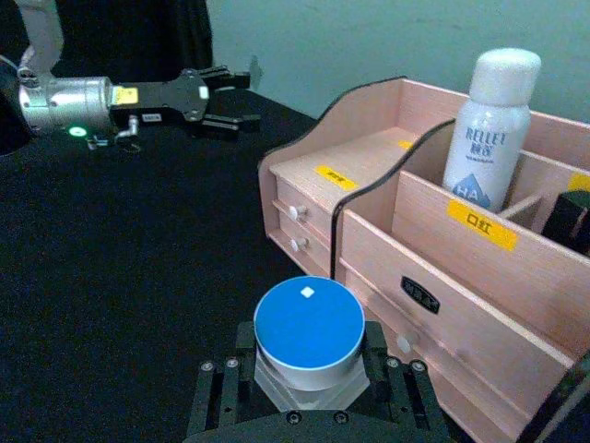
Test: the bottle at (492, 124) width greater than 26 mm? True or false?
True
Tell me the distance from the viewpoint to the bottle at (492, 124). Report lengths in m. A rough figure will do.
The depth is 0.22 m.
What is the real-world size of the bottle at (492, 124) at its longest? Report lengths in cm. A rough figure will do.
I make the bottle at (492, 124) about 10 cm.
